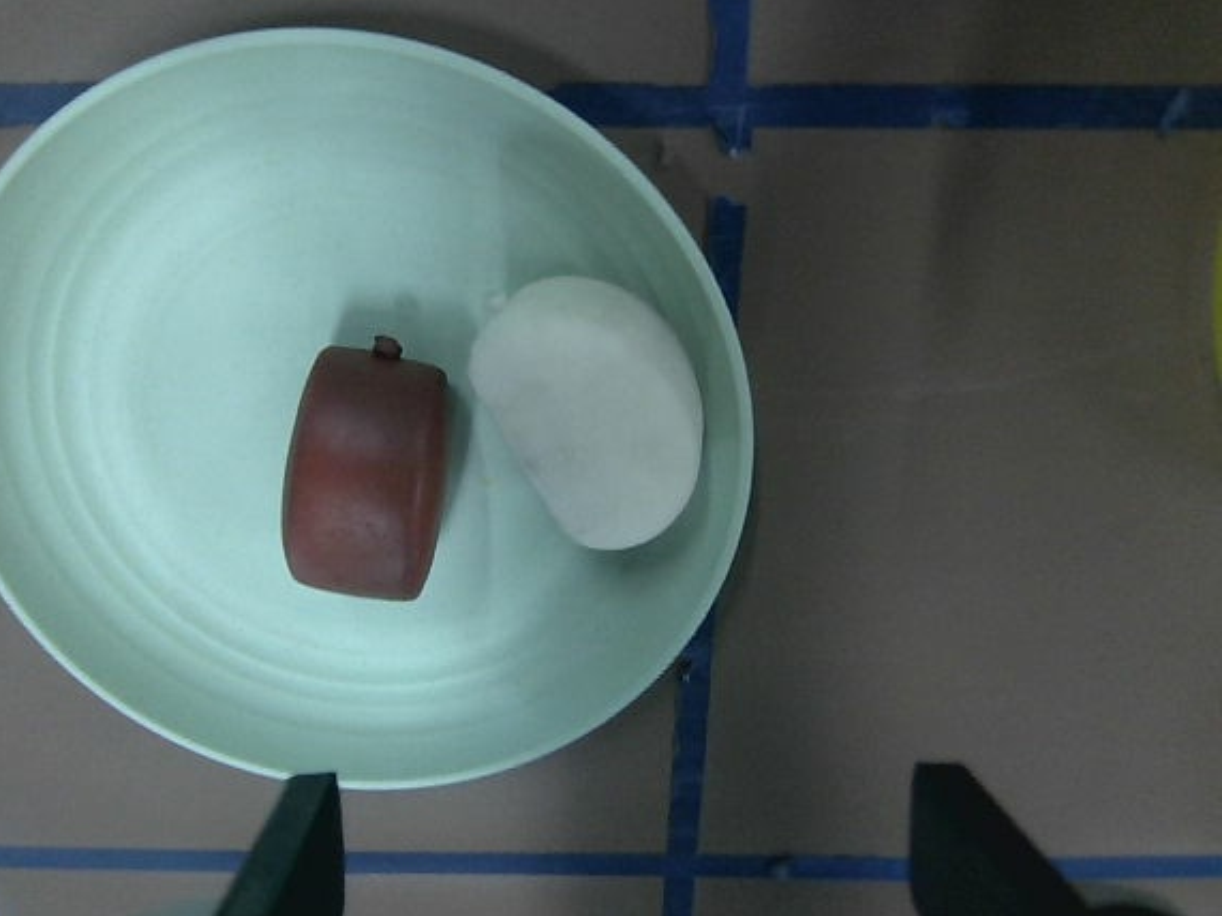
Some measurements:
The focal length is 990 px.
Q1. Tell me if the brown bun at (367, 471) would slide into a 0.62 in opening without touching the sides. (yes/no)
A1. no

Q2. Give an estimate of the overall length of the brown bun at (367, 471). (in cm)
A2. around 6.2 cm

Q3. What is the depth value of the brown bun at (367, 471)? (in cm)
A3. around 22.6 cm

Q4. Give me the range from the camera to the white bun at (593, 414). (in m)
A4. around 0.220 m

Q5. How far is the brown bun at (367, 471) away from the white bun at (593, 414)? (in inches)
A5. around 2.1 in

